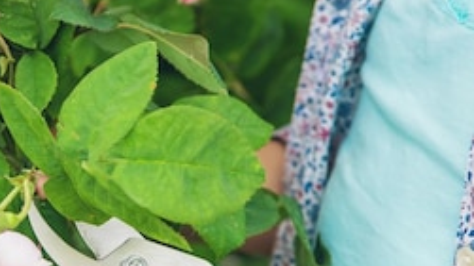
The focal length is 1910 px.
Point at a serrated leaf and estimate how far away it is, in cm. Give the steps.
Position in the image: (186, 165)
Edge pixels: (89, 163), (261, 172)
Size in pixels = √((261 − 89)² + (172 − 163)²) = 172 px
True size ≈ 7.6 cm
Depth = focal length × true size / size in pixels = 1910 × 7.6 / 172 = 84.4 cm
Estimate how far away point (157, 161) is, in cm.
84.9
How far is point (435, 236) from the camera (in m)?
1.016
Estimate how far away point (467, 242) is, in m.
0.979
